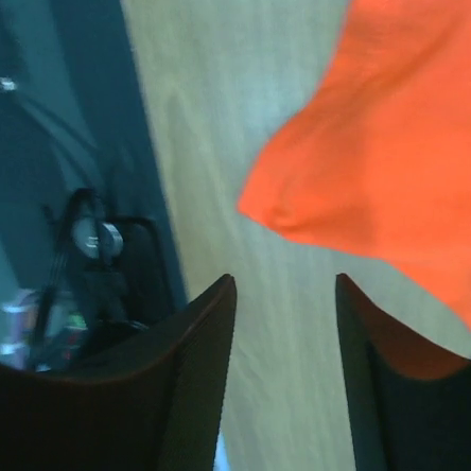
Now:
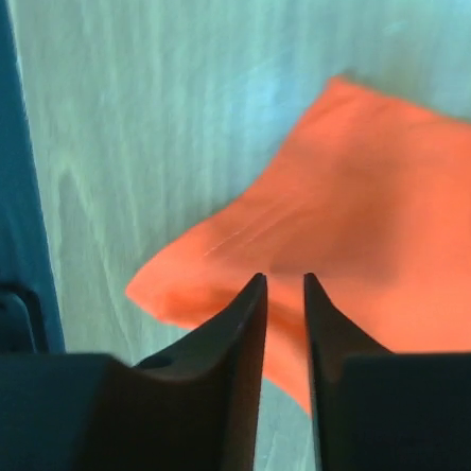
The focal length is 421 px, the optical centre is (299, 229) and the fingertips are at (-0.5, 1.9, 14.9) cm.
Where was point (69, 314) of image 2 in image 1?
[184, 234]
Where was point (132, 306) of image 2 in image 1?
[242, 216]
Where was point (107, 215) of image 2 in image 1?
[211, 125]
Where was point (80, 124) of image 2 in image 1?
[181, 44]
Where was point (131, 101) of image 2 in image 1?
[223, 9]
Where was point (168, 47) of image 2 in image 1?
out of view
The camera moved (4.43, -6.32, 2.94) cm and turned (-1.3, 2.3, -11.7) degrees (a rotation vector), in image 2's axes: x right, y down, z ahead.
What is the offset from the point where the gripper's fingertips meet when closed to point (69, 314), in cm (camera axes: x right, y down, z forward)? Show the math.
In image 1: (184, 234)
Lens distortion: small
With the camera's turn undone = (184, 234) rotated by (1.3, -2.3, 11.7) degrees = (168, 199)
Shift in y = 199 - 314 = -115 px
Pixels from centre = 199 - 229 = -30 px
Depth = (focal length * move down - pixels from centre * move ahead) / shift = (421 * (-6.32) - (-30) * 2.94) / (-115) = (-2660.72 - (-88.2)) / (-115) = -2572.52 / (-115) = 22.4 cm
Right of the camera ≈ -12.4 cm
Down from the camera ≈ 4.6 cm
Offset = (right, down, depth) - fingertips = (-12.4, 4.6, 22.4) - (-0.5, 1.9, 14.9) = (-11.9, 2.7, 7.5) cm
Between the fingers? no
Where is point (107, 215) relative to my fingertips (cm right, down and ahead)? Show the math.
In image 1: (211, 125)
Lens distortion: small
With the camera's turn undone = (211, 125) rotated by (1.3, -2.3, 11.7) degrees = (217, 96)
Shift in y = 96 - 215 = -119 px
Pixels from centre = 96 - 229 = -133 px
Depth = (focal length * move down - pixels from centre * move ahead) / shift = (421 * (-6.32) - (-133) * 2.94) / (-119) = (-2660.72 - (-391.02)) / (-119) = -2269.7 / (-119) = 19.1 cm
Right of the camera = (x - centre x) * depth / focal length = (107 - 299) * 19.1 / 421 = -8.7 cm
Down from the camera = (y - centre y) * depth / focal length = (215 - 229) * 19.1 / 421 = -0.6 cm
Offset = (right, down, depth) - fingertips = (-8.7, -0.6, 19.1) - (-0.5, 1.9, 14.9) = (-8.2, -2.5, 4.2) cm
Between the fingers? no
